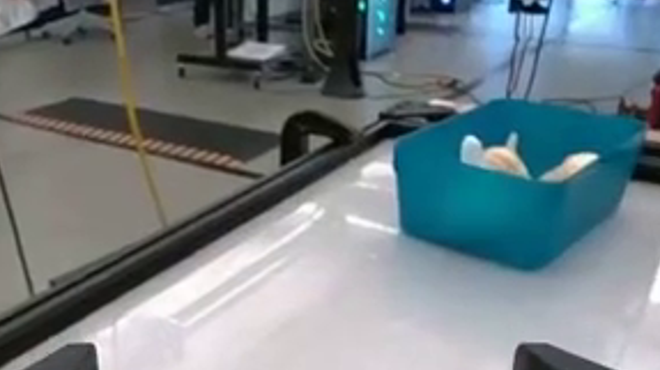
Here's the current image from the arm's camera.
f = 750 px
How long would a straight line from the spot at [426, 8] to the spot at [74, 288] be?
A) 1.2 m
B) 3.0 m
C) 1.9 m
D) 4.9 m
D) 4.9 m
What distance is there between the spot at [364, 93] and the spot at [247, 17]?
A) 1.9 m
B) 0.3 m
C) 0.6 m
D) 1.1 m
D) 1.1 m
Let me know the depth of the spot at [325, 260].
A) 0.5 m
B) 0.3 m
A) 0.5 m
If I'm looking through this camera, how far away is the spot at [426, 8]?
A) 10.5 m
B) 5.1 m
B) 5.1 m
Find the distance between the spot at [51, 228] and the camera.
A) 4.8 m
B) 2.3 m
B) 2.3 m
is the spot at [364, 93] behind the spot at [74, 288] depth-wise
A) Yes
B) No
A) Yes
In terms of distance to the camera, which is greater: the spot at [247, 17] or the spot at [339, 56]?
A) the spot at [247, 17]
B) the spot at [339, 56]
A) the spot at [247, 17]
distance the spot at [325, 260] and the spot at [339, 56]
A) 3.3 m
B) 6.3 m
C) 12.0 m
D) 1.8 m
A) 3.3 m
